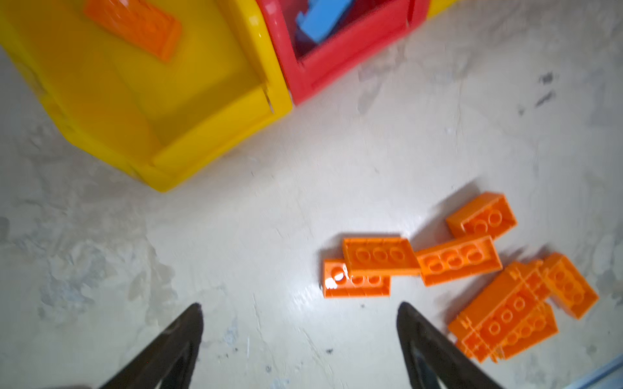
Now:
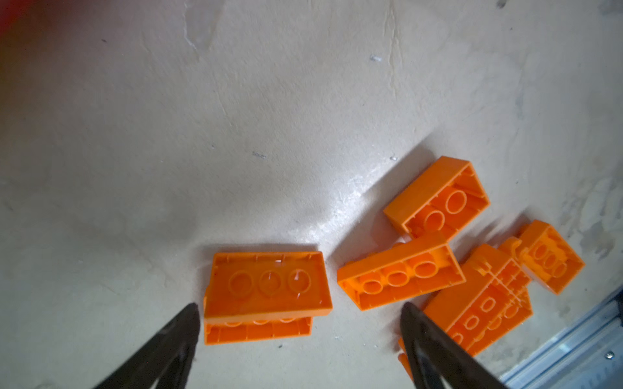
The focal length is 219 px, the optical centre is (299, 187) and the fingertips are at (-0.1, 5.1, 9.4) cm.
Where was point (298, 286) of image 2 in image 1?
[397, 257]
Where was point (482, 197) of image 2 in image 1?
[512, 219]
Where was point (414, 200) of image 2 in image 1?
[467, 213]
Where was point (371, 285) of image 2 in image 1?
[435, 266]
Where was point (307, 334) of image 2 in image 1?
[387, 295]
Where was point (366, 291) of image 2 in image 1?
[431, 271]
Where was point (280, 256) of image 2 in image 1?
[382, 240]
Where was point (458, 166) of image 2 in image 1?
[496, 195]
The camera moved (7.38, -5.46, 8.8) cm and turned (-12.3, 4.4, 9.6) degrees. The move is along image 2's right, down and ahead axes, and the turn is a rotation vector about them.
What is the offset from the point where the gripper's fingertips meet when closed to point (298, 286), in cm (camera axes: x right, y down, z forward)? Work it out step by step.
Match in image 1: (397, 257)
Lens distortion: small
With the camera's turn undone = (397, 257) rotated by (12.3, -4.4, -9.6) degrees = (380, 192)
Disparity in y = 192 − 286 = -94 px
Pixels from centre = 192 − 187 = 5 px
Depth = (focal length × move down − pixels from centre × move ahead) ÷ disparity = (219 × (-5.46) − 5 × 8.8) ÷ (-94) = (-1195.74 − 44) ÷ (-94) = -1239.74 ÷ (-94) = 13.2 cm
Right of the camera ≈ -0.1 cm
Down from the camera ≈ 5.6 cm
Offset = (right, down, depth) − fingertips = (-0.1, 5.6, 13.2) − (-0.1, 5.1, 9.4) = (0.0, 0.5, 3.8) cm
Between the fingers? no
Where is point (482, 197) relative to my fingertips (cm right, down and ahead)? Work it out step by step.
Match in image 1: (512, 219)
Lens distortion: small
With the camera's turn undone = (512, 219) rotated by (12.3, -4.4, -9.6) degrees = (482, 139)
Disparity in y = 139 − 197 = -58 px
Pixels from centre = 139 − 187 = -48 px
Depth = (focal length × move down − pixels from centre × move ahead) ÷ disparity = (219 × (-5.46) − (-48) × 8.8) ÷ (-58) = (-1195.74 − (-422.4)) ÷ (-58) = -773.34 ÷ (-58) = 13.3 cm
Right of the camera = (x − centre x) × depth ÷ focal length = (482 − 299) × 13.3 ÷ 219 = 11.1 cm
Down from the camera = (y − centre y) × depth ÷ focal length = (197 − 187) × 13.3 ÷ 219 = 0.6 cm
Offset = (right, down, depth) − fingertips = (11.1, 0.6, 13.3) − (-0.1, 5.1, 9.4) = (11.2, -4.5, 3.9) cm
Between the fingers? no
